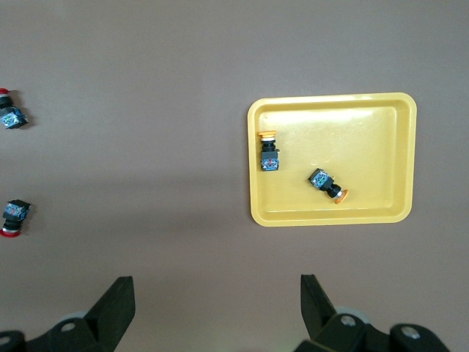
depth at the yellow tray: 0.59 m.
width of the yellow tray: 0.34 m.
